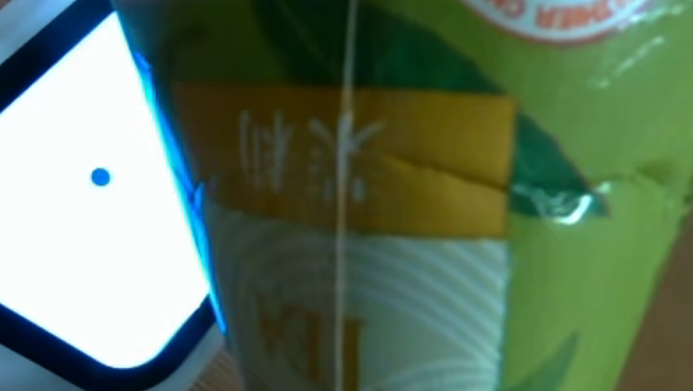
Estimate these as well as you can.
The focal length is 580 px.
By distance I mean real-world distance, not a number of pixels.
Between pixel (94,363) and pixel (128,379), the distance is 8 millimeters.
Measured from the camera, pixel (43,23) is 126 millimeters away.
The distance from the camera to pixel (94,363) is 132 millimeters.
